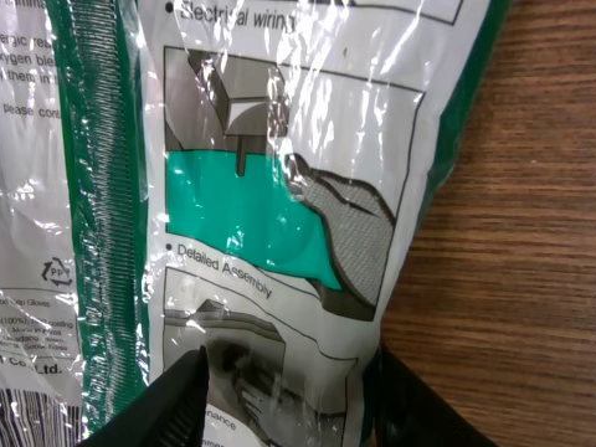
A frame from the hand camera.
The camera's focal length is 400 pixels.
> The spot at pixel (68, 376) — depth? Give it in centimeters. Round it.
11 centimeters.
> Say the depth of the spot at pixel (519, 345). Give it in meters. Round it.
0.08 meters.
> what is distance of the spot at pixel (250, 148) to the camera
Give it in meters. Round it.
0.08 meters.
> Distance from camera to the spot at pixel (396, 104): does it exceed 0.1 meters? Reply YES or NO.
NO.
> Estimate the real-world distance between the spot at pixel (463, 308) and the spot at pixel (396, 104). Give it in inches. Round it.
2 inches.
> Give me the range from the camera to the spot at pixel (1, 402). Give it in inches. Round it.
5 inches.
